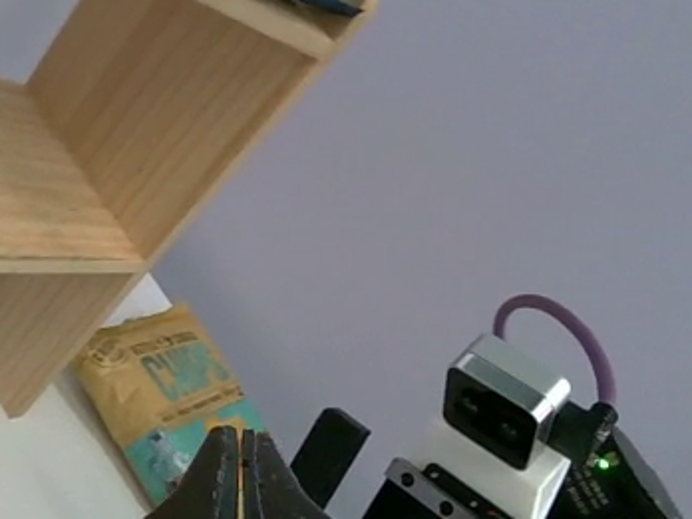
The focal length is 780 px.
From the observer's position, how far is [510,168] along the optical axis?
885 mm

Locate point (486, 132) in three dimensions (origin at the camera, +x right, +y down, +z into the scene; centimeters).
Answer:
(15.1, -13.7, 89.4)

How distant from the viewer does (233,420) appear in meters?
0.786

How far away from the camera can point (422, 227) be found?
3.038ft

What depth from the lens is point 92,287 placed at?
0.610m

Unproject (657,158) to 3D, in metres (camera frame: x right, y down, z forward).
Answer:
(0.307, -0.098, 0.825)

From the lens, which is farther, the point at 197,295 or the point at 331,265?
the point at 197,295

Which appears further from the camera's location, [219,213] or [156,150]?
[219,213]

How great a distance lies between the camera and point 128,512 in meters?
0.680

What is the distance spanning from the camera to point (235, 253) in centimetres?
103.2

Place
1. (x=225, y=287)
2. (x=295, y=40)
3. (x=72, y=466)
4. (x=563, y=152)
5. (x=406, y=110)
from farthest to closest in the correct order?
1. (x=225, y=287)
2. (x=406, y=110)
3. (x=563, y=152)
4. (x=72, y=466)
5. (x=295, y=40)

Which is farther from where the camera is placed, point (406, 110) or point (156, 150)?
point (406, 110)

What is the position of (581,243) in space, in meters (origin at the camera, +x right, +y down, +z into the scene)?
(0.245, -0.014, 0.855)

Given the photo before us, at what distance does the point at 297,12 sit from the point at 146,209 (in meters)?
0.193

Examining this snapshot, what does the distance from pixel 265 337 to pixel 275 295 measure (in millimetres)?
58

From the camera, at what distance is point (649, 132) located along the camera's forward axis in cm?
82.7

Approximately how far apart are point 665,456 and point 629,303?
0.162 m

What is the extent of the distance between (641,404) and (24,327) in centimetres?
62.1

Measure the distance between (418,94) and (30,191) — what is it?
0.511 meters

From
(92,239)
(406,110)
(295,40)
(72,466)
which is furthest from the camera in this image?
(406,110)

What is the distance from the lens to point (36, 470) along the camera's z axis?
63.8 cm

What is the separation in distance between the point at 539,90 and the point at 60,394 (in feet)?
1.933

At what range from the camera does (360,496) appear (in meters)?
0.961
